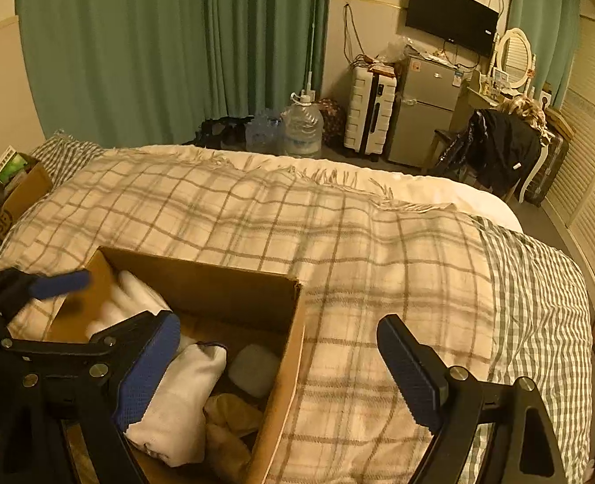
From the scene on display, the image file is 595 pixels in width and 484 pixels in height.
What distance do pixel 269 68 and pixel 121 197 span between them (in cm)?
189.9

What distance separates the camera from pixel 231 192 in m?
0.42

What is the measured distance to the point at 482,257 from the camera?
0.999ft

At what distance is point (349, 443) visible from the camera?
204 millimetres

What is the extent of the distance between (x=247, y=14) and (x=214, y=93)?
28.55 inches

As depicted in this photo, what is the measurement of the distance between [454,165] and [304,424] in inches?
49.97

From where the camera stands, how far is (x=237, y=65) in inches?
69.94

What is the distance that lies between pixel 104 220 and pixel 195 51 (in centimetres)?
181.8

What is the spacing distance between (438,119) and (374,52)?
687mm

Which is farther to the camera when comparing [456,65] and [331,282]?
[456,65]

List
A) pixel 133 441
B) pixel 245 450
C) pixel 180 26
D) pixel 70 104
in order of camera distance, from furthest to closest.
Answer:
pixel 180 26 → pixel 70 104 → pixel 245 450 → pixel 133 441

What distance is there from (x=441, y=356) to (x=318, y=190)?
1.024 feet

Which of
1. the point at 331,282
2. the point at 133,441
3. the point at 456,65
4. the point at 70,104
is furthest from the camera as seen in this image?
the point at 456,65

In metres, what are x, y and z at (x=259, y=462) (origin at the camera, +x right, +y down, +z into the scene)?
(-0.021, 0.141, 0.130)

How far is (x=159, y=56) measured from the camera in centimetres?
117.4

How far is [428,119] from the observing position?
1567 mm

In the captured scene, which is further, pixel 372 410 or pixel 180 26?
pixel 180 26

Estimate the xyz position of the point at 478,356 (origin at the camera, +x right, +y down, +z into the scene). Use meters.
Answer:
(0.209, 0.130, 0.240)

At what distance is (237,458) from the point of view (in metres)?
0.17

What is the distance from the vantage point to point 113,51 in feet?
2.73

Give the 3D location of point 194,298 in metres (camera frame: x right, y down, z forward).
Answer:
(-0.103, 0.058, 0.256)

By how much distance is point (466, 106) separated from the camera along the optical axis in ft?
5.03

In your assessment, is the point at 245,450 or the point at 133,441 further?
the point at 245,450
